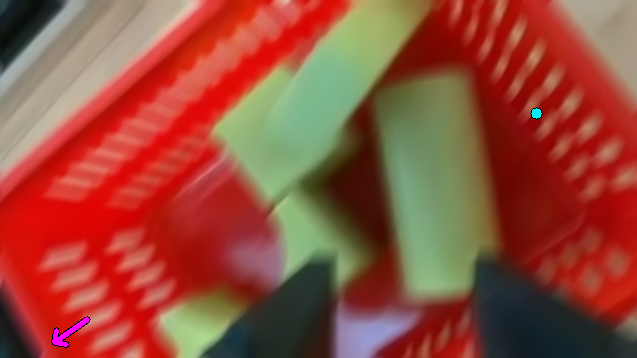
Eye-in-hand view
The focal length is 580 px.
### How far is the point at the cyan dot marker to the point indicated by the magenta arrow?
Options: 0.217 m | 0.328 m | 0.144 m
0.144 m

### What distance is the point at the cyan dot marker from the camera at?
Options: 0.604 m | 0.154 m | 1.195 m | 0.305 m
0.154 m

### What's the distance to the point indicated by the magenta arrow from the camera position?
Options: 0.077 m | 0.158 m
0.158 m

